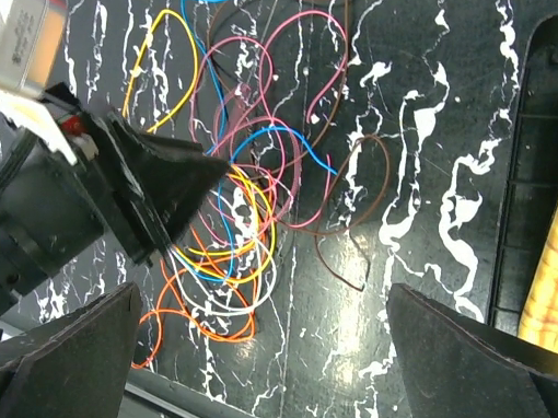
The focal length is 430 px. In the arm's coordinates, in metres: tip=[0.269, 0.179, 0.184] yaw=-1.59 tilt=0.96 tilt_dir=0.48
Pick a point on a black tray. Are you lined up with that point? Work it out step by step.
Black tray: at (518, 187)
Spot straight below the gripper: (408, 249)
Offset right in the picture ≈ 0.064 m
Offset up in the picture ≈ 0.040 m
Picture right, in the arm's axes = (cos(yaw), sin(yaw)) = (cos(-1.59), sin(-1.59)) = (-0.019, -1.000)
Picture up, in the arm's axes = (-sin(yaw), cos(yaw)) = (1.000, -0.019)
Move = offset right × picture right + offset up × picture up = 0.064 × (-0.019, -1.000) + 0.040 × (1.000, -0.019) = (0.039, -0.065) m
Target = tip + move = (0.269, 0.179) + (0.039, -0.065) = (0.308, 0.114) m
Distance to move = √(0.039² + (-0.065)²) = 0.076 m
Lined up (within 0.02 m)? 0.076 ≥ 0.02, so no
